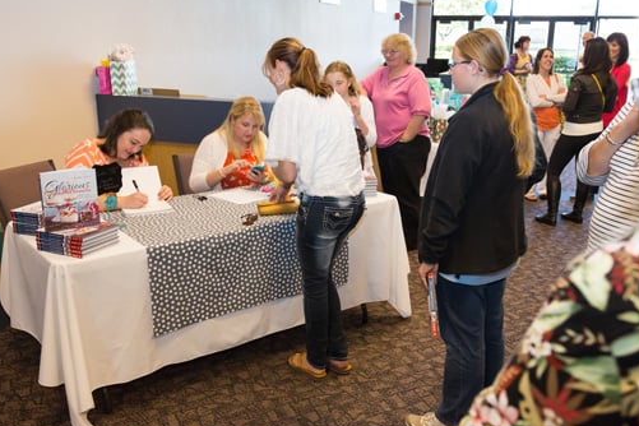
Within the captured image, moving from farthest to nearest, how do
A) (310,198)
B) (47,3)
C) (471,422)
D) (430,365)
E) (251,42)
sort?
1. (251,42)
2. (47,3)
3. (430,365)
4. (310,198)
5. (471,422)

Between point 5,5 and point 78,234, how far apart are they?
212 cm

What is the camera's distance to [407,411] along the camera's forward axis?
2305 mm

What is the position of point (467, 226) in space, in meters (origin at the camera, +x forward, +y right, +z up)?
(1.80, 0.46, -0.04)

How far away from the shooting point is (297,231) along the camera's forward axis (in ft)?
7.66

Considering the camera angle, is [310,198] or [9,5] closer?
[310,198]

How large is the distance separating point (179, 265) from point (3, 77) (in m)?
2.09

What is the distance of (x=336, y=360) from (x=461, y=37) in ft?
4.79

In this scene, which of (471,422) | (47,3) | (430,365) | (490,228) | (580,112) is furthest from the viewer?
(580,112)

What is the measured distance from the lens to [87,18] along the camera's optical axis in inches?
157

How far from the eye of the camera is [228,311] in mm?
2447

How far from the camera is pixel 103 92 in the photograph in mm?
4054

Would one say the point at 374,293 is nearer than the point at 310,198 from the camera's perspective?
No

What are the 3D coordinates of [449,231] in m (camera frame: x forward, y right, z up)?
(1.76, 0.40, -0.06)

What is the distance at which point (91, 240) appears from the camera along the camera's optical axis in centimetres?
209

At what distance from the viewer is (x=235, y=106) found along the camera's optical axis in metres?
3.05

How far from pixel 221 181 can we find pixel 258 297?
0.83 m

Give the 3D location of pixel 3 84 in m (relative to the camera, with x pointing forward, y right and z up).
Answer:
(3.52, -1.86, 0.75)

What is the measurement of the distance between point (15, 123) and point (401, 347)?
2667 millimetres

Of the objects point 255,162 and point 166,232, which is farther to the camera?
point 255,162

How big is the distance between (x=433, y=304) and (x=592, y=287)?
4.66 feet

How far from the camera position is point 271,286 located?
255cm

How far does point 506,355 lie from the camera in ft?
9.05
